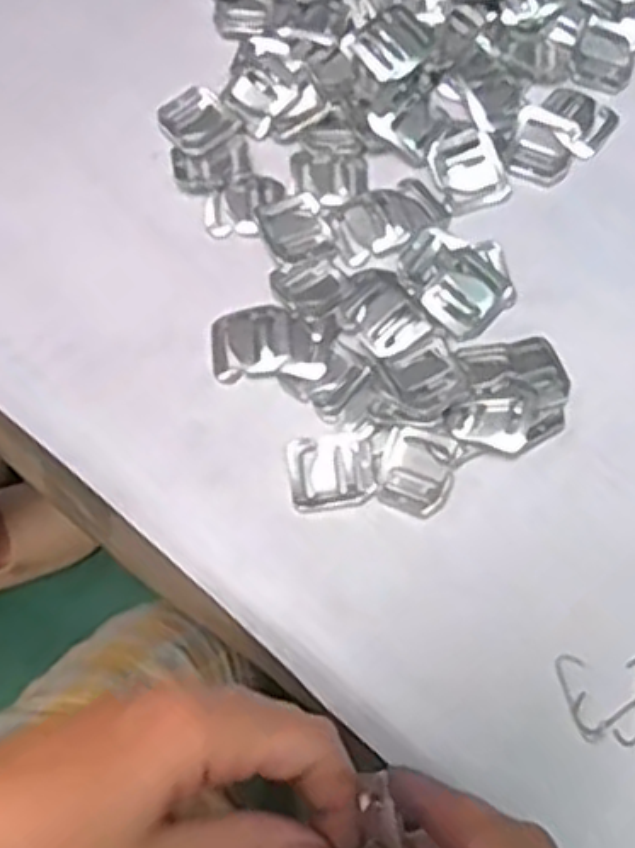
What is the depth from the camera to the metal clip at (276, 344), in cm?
44.9
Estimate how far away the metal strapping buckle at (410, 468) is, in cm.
43.0
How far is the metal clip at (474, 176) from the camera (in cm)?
47.9
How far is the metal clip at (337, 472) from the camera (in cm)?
43.3
